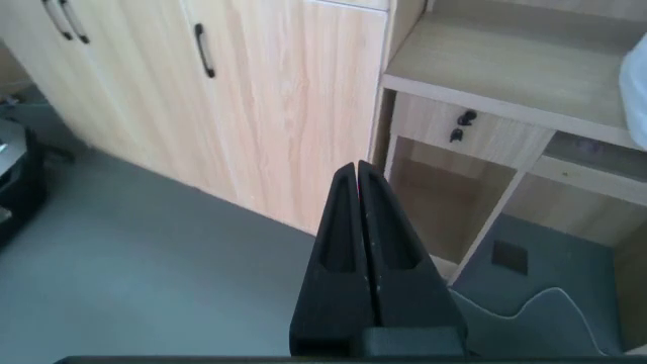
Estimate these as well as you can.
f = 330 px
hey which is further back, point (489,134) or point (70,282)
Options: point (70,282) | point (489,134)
point (70,282)
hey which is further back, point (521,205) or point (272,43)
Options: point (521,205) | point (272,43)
point (521,205)
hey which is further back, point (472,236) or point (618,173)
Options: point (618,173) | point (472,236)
point (472,236)
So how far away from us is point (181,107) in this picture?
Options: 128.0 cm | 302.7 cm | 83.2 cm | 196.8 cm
83.2 cm
